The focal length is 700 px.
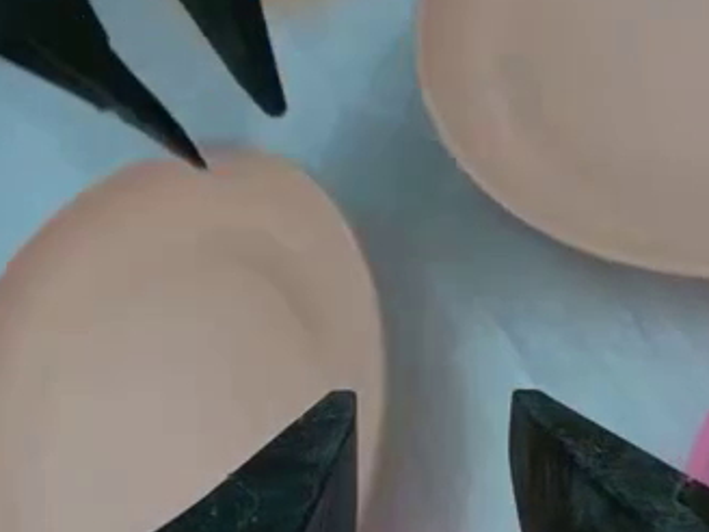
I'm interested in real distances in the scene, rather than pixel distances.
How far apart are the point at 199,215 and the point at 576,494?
0.682 ft

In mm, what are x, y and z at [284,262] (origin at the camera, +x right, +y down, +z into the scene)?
(-24, -1, 244)

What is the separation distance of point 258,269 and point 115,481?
0.289 ft

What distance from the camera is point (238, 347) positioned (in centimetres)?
24.1

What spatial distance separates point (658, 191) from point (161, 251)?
0.579ft

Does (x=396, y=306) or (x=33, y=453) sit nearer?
(x=396, y=306)

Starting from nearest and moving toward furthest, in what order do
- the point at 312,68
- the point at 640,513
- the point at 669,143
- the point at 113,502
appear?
the point at 640,513 → the point at 669,143 → the point at 113,502 → the point at 312,68

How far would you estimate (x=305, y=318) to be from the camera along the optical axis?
0.765 feet

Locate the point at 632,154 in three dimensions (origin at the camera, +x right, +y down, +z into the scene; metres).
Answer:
(0.083, -0.033, 0.210)

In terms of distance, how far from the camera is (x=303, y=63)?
281 millimetres

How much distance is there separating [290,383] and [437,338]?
51 millimetres

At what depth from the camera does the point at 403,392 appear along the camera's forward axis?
8.25 inches

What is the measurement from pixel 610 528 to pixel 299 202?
0.584 ft

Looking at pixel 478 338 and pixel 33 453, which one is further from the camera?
pixel 33 453

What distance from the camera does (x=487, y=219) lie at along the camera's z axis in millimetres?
221

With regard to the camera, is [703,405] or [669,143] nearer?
[703,405]

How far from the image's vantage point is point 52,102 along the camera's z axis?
33.8 cm

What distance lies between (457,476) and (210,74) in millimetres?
197

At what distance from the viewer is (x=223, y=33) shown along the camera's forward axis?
0.229 m

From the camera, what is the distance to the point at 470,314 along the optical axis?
211 millimetres

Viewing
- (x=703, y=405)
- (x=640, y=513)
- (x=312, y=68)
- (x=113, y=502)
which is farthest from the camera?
(x=312, y=68)

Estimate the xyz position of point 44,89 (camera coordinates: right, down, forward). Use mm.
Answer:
(-149, -84, 345)

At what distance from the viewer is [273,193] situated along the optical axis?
0.244m
